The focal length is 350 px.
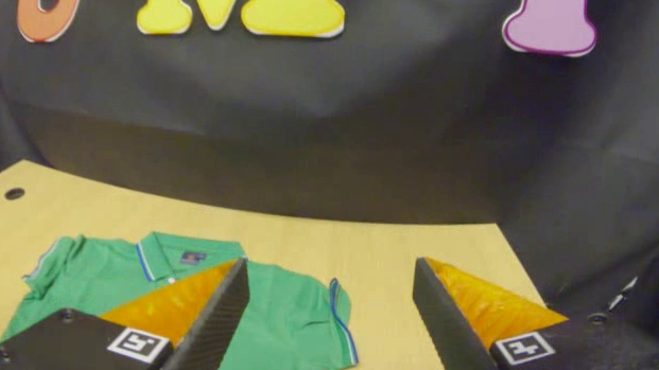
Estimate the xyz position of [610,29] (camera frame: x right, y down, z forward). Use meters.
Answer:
(0.414, -0.225, 0.315)

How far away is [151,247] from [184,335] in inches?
17.83

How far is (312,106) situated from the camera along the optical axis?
17.99 inches

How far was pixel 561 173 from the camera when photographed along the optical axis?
47.1 centimetres

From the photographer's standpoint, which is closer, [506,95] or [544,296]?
[506,95]

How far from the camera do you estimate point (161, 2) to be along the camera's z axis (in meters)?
0.409

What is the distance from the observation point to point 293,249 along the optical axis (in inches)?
21.02

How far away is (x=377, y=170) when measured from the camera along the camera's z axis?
525mm

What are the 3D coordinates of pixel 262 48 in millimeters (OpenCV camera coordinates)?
(-94, -209, 425)

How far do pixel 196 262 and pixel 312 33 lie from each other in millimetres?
406

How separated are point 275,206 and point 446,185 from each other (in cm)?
29.6

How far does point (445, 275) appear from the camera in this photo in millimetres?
133

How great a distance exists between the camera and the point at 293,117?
1.541ft

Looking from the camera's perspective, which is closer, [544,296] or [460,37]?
[460,37]

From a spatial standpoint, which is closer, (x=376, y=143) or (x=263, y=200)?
(x=376, y=143)

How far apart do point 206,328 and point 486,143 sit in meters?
0.480

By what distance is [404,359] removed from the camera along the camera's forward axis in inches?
13.63

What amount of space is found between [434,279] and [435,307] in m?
0.015

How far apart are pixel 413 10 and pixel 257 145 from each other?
1.041 ft

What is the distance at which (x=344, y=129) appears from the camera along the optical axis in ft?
1.564

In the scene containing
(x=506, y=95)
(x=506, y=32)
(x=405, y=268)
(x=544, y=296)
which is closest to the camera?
(x=506, y=32)

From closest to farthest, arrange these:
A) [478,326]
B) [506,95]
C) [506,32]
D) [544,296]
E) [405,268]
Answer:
[478,326]
[506,32]
[506,95]
[405,268]
[544,296]

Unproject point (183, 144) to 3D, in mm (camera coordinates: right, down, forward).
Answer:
(-243, -67, 526)
